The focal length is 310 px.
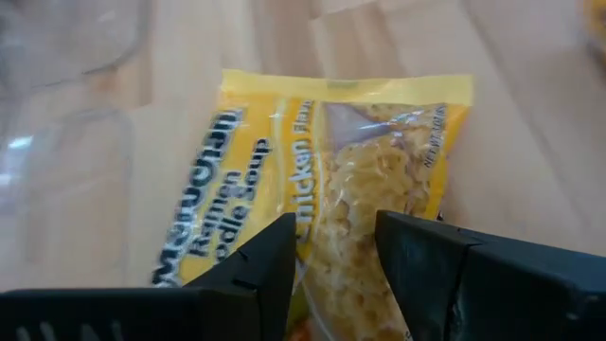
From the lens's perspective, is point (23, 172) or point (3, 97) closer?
point (23, 172)

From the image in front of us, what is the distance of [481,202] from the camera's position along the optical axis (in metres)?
0.13

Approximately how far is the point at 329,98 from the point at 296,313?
0.10m

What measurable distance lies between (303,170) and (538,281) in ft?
0.32

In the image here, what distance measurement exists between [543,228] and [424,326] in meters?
0.09

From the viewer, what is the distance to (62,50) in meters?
0.23

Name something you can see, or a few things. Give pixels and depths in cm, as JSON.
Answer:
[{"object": "yellow packet", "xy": [322, 189], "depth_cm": 12.6}]

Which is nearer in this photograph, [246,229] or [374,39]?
[246,229]

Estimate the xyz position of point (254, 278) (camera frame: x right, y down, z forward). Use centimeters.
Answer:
(-1.0, 2.1, 6.1)

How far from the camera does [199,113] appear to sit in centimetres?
18.3

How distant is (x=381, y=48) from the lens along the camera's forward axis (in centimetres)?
17.1

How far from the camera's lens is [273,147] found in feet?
0.46

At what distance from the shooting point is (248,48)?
0.19m

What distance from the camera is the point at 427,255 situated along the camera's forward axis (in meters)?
0.07

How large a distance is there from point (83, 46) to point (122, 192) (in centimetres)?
13.4

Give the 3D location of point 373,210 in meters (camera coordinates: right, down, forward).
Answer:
(0.026, 0.014, 0.119)

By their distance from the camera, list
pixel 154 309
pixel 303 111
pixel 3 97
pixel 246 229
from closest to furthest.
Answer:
pixel 154 309 → pixel 246 229 → pixel 303 111 → pixel 3 97

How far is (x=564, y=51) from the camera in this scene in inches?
5.79
